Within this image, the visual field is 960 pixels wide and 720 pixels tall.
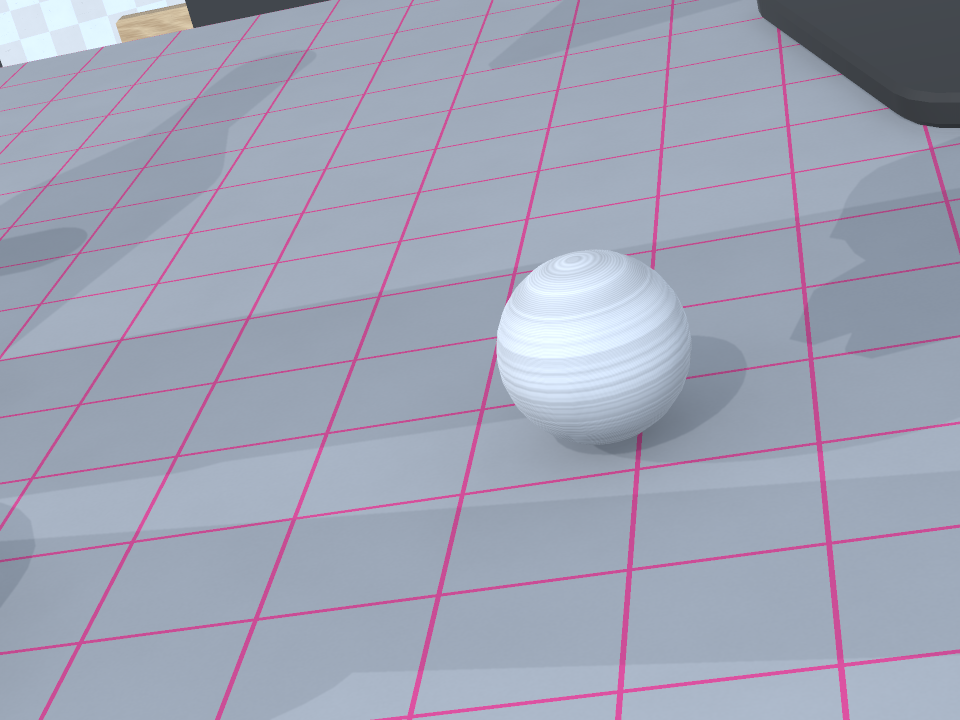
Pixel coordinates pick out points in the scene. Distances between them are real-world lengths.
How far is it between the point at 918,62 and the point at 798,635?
0.830 ft

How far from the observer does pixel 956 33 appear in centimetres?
52.8

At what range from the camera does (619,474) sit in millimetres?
369

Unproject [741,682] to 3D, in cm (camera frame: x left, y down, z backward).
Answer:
(-4.3, 5.2, -30.0)

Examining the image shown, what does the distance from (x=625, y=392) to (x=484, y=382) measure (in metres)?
0.07

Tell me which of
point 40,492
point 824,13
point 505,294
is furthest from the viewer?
point 824,13

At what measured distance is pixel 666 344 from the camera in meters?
0.36

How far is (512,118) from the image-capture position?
58.5cm

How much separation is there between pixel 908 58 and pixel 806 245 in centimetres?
10.1

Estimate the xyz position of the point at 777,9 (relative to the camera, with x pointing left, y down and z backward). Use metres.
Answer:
(-0.096, -0.113, -0.594)

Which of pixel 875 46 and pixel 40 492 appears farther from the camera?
pixel 875 46

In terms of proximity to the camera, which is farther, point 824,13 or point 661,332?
point 824,13

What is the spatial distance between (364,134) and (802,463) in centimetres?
28.5

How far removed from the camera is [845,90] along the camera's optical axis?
1.762ft

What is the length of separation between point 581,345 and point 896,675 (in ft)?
0.32

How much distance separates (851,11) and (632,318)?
0.813ft

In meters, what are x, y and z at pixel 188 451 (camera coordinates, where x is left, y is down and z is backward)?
(0.067, 0.021, -0.424)

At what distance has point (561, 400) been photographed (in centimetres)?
36.2

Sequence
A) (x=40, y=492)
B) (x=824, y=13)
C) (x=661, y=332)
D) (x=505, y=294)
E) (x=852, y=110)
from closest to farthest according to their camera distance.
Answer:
(x=661, y=332)
(x=40, y=492)
(x=505, y=294)
(x=852, y=110)
(x=824, y=13)

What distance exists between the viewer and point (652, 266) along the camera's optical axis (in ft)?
1.50

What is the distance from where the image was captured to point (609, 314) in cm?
35.8

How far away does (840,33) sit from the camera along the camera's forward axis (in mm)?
553
